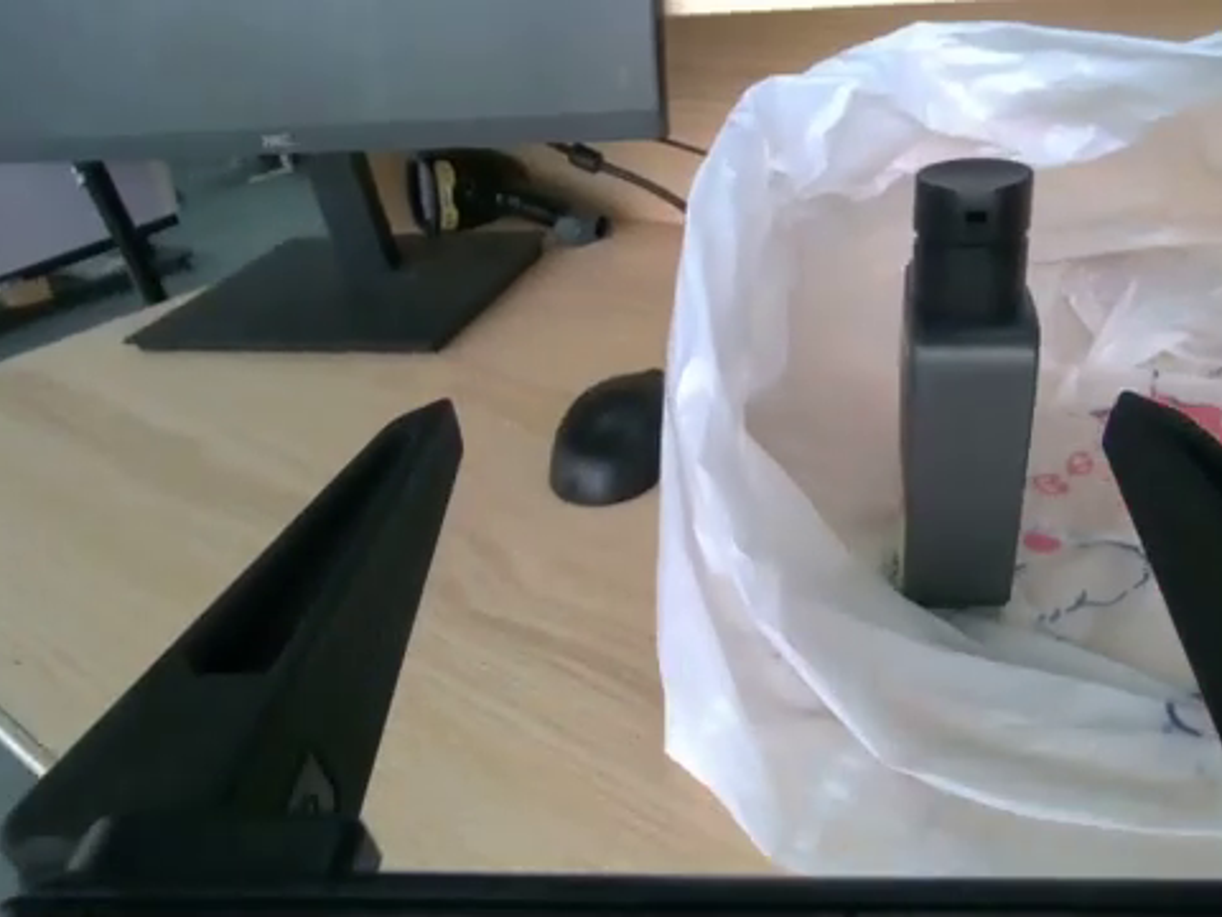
### Hit the grey bottle located at 966,383 sideways toward the nearest side edge of the frame. Which way is that, left or right?
right

### If this photo were placed immediately to the left of another photo, would the grey bottle located at 966,383 be closer to the join than to this photo's outer edge?
yes

